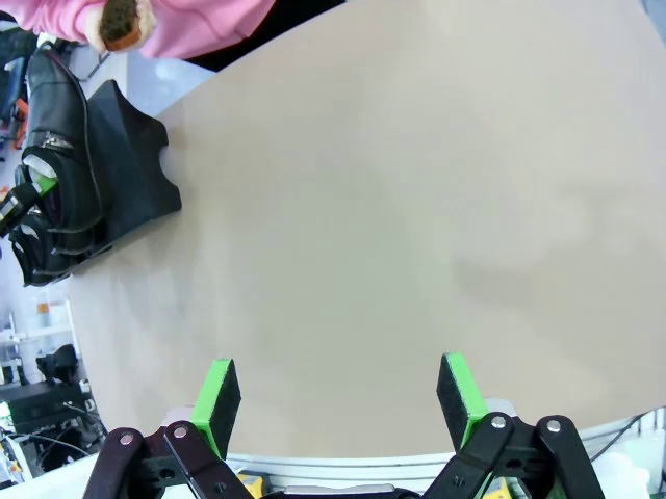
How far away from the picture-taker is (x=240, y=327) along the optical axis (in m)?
0.527

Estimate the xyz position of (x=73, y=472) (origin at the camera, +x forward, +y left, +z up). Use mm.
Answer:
(1413, 1368, -1138)

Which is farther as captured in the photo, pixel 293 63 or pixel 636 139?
pixel 293 63

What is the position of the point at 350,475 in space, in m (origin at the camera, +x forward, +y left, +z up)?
(0.608, -0.032, -0.398)

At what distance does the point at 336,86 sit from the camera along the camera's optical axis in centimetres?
44.8

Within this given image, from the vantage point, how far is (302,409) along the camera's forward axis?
0.490m

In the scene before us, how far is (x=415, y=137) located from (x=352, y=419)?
35.7cm

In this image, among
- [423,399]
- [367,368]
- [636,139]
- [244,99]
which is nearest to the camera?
[636,139]

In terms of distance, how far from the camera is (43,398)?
2.094 meters

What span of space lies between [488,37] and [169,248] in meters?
0.560

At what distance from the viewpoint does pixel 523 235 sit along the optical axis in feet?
1.195

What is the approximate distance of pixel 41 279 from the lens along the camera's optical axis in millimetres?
600

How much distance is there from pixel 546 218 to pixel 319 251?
269 millimetres

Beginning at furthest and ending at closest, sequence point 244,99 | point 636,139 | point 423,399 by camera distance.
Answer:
point 244,99, point 423,399, point 636,139

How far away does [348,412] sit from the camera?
460 millimetres

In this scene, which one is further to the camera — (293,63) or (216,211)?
(216,211)

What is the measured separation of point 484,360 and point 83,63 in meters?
3.415

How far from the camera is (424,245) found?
412mm

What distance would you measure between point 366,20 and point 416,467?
68.3 centimetres

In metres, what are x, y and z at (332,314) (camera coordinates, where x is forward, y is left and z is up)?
(0.464, 0.000, -0.071)

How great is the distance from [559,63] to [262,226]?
1.399 ft

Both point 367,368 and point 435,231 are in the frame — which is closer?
point 435,231

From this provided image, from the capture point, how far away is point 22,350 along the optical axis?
9.781 feet
